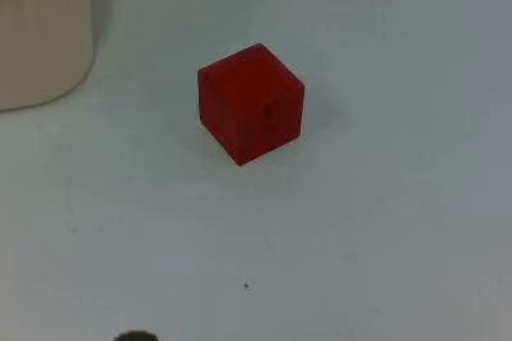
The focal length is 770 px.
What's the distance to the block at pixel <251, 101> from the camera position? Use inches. 18.7 in.
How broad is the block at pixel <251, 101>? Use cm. 7.0 cm.
